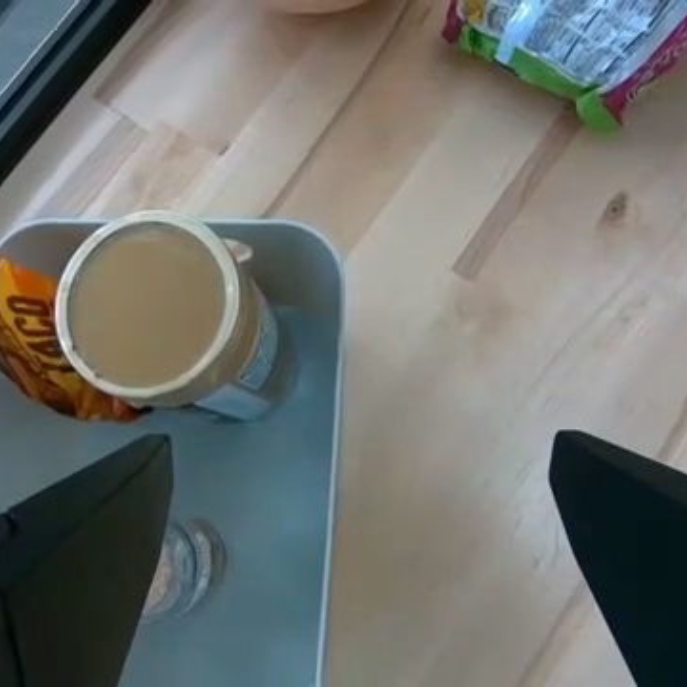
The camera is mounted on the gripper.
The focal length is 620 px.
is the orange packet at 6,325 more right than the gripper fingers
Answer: No.
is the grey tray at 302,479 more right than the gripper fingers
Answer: No.
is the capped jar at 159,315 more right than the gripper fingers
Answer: No.
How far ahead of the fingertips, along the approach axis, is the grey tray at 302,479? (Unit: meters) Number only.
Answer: 0.145
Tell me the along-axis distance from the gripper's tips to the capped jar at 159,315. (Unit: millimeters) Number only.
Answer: 81
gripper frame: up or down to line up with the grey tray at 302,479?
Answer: down
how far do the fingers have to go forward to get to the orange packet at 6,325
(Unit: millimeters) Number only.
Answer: 106
